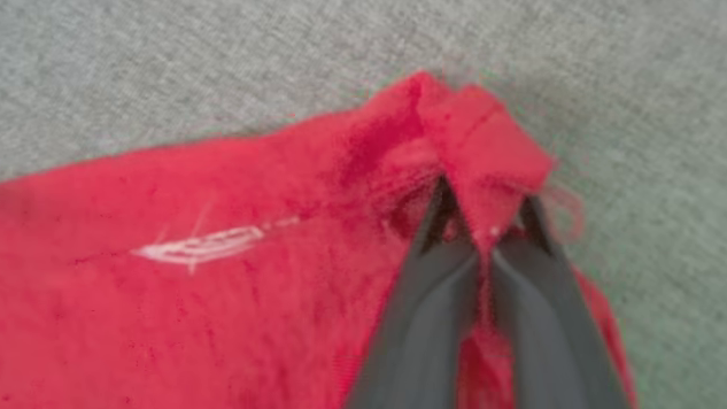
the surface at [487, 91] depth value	96 millimeters.
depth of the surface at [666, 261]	96 millimeters.
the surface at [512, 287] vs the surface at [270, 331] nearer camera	The surface at [512, 287].
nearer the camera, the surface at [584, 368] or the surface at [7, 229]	The surface at [584, 368].
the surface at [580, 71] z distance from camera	95 millimeters.
